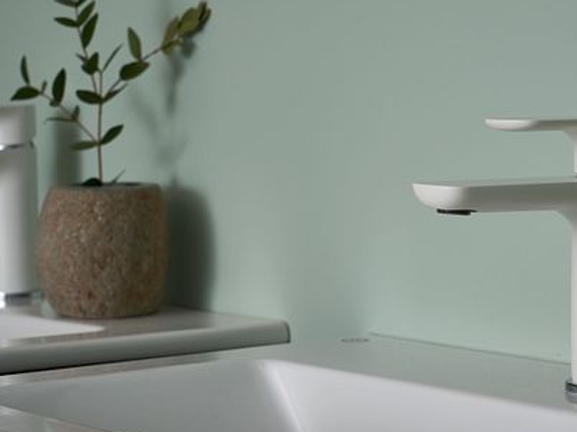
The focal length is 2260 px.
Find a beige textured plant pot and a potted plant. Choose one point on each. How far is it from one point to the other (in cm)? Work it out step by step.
Beige textured plant pot: pixel (102, 250), depth ~ 171.8 cm
Potted plant: pixel (101, 211), depth ~ 171.6 cm
Difference in the image plane ~ 2.9 cm
Depth difference = 171.8 - 171.6 = 0.2 cm
Distance = sqrt(difference in the image plane**2 + depth difference**2) = sqrt(2.9**2 + 0.2**2) = 2.9 cm
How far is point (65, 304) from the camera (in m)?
1.739
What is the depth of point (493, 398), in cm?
136.6
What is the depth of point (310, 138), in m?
1.670
